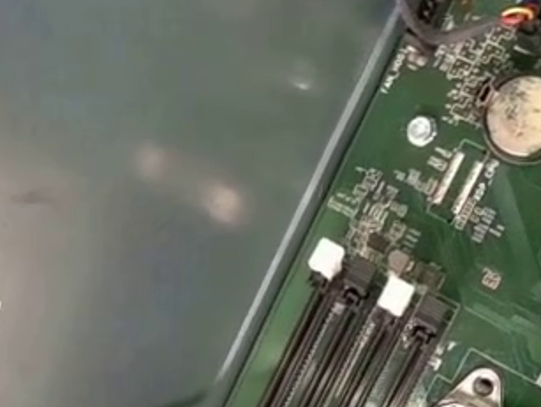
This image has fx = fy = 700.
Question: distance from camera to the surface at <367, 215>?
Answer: 190 millimeters

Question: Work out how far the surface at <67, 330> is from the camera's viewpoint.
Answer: 124 millimeters

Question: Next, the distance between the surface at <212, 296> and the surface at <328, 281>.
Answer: 30 millimeters

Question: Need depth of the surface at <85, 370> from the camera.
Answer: 134 millimeters

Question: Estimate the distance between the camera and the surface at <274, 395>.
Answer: 194 millimeters

